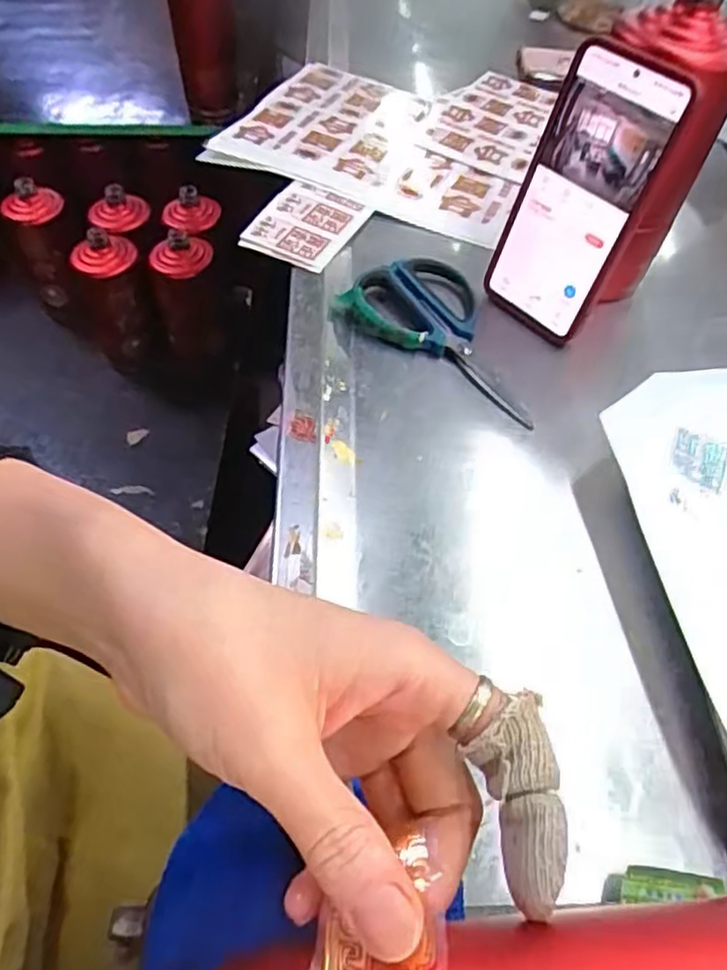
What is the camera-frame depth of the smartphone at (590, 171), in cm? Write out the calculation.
Edge pixels: (652, 60), (527, 326)
Physical span parallel to the image plane: about 18.9 cm
Span in pixels = sqrt((652 - 527)^2 + (326 - 60)^2) = 294 px
Focal length: about 700 px
Depth = focal length * physical span / span in pixels = 700 * 18.9 / 294 = 45.0 cm
